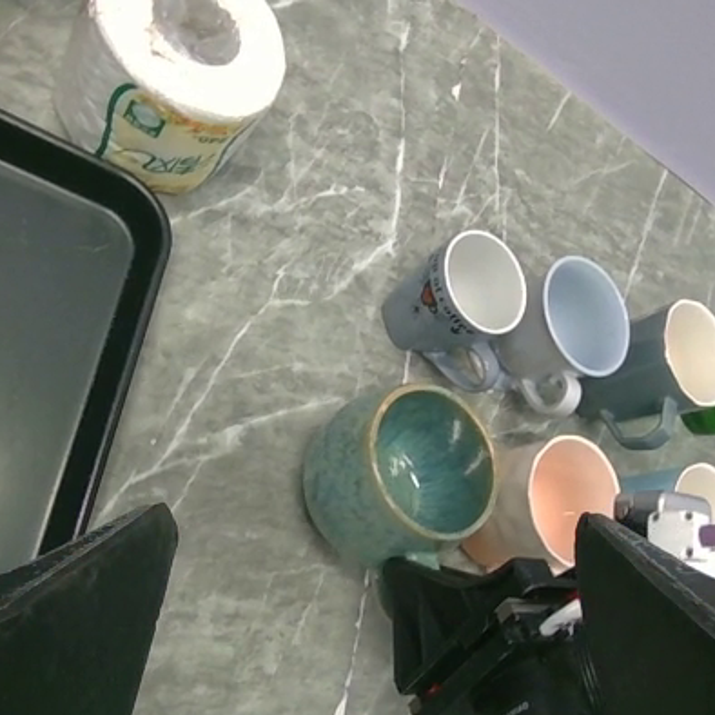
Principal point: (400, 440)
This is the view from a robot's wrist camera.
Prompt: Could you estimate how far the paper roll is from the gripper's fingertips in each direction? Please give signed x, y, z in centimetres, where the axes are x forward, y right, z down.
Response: (19.8, -10.4, -19.5)

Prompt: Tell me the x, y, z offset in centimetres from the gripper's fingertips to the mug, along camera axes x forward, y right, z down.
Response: (31.8, 0.8, 0.1)

